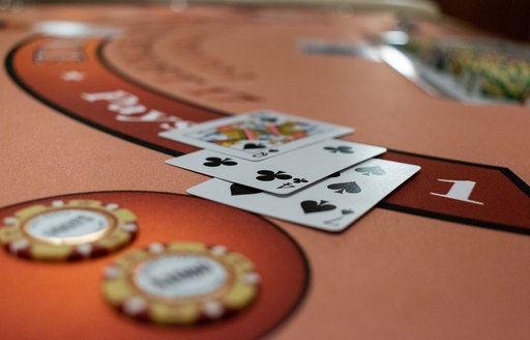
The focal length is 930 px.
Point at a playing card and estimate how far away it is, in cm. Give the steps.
Location: (320, 196)
Opposite edges: (192, 194), (419, 167)
Span in pixels = √((419 − 192)² + (194 − 167)²) = 229 px
Physical span ≈ 7.8 cm
Depth = focal length × physical span ÷ span in pixels = 930 × 7.8 ÷ 229 = 31.7 cm
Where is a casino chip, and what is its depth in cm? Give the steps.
Location: (181, 283)
Opposite edges: (102, 285), (258, 281)
Span in pixels = √((258 − 102)² + (285 − 281)²) = 156 px
Physical span ≈ 4.2 cm
Depth = focal length × physical span ÷ span in pixels = 930 × 4.2 ÷ 156 = 25.0 cm
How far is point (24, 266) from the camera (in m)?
0.262
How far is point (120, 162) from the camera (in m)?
0.342
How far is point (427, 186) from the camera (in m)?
0.337
